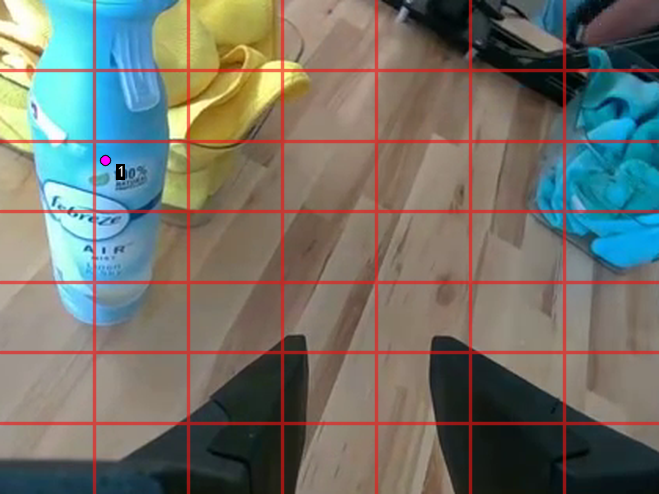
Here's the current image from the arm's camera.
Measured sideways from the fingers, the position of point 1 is 10.3 centimeters left.
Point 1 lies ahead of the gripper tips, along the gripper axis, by 11.7 centimeters.
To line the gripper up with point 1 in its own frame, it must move 2.8 centimeters up.
